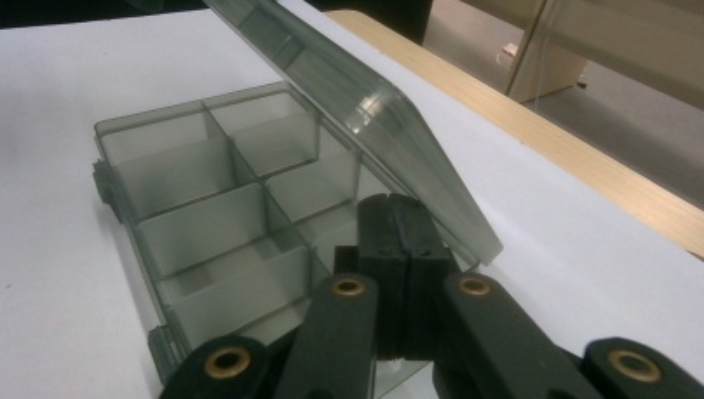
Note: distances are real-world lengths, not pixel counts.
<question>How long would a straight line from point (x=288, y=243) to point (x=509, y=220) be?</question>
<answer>0.154 m</answer>
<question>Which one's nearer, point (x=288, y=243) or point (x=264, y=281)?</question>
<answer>Point (x=264, y=281)</answer>
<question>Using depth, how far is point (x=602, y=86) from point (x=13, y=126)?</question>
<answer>2.553 m</answer>
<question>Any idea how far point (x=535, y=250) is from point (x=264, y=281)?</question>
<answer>0.174 m</answer>
